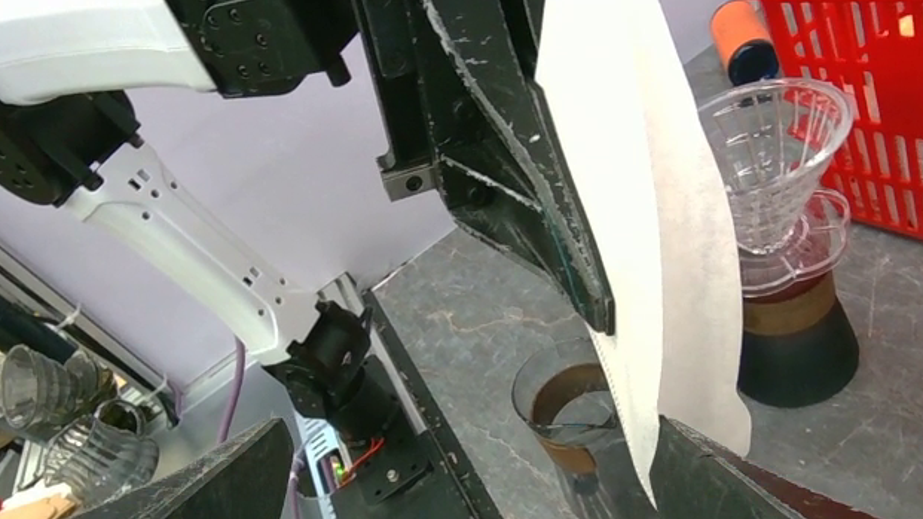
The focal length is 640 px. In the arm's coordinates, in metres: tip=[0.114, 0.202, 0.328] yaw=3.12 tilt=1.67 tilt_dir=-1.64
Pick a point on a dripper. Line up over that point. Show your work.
Dripper: pixel (773, 140)
Spot straight below the gripper: below the picture
Offset right in the picture ≈ 0.138 m
Offset up in the picture ≈ 0.269 m
Picture right, in the arm's axes = (cos(yaw), sin(yaw)) = (cos(3.12), sin(3.12)) = (-1.000, 0.022)
Picture up, in the arm's axes = (-sin(yaw), cos(yaw)) = (-0.022, -1.000)
Move = offset right * picture right + offset up * picture up = 0.138 * (-1.000, 0.022) + 0.269 * (-0.022, -1.000) = (-0.144, -0.266) m
New position = tip + move = (0.114, 0.202) + (-0.144, -0.266) = (-0.030, -0.064) m
Length of the move = sqrt((-0.144)^2 + (-0.266)^2) = 0.302 m
Already lined up (within 0.02 m)? 0.302 >= 0.02, so no
